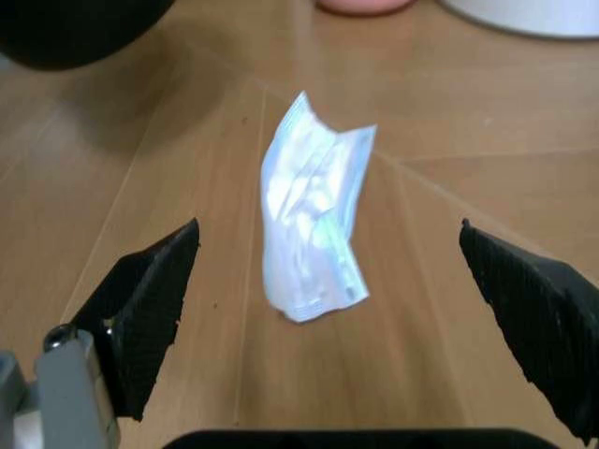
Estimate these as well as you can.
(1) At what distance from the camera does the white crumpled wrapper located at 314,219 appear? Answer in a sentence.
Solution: The distance from the camera to the white crumpled wrapper located at 314,219 comes out to 23.0 centimeters.
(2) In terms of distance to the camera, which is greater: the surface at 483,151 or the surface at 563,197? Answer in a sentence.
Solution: As for the surface at 483,151 and the surface at 563,197, the farther away is the surface at 483,151.
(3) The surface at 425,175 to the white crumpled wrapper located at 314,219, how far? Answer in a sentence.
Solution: The distance of the surface at 425,175 from the white crumpled wrapper located at 314,219 is about 14.3 centimeters.
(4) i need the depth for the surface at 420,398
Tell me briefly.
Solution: The depth at the surface at 420,398 is 19.4 centimeters.
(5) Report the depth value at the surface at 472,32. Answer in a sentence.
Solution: The z-distance from the camera to the surface at 472,32 is 46.7 centimeters.
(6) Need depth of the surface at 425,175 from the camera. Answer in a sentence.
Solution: In camera coordinates, the surface at 425,175 has a depth of 30.3 centimeters.
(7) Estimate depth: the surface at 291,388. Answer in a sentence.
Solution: The z-distance from the camera to the surface at 291,388 is 20.3 centimeters.
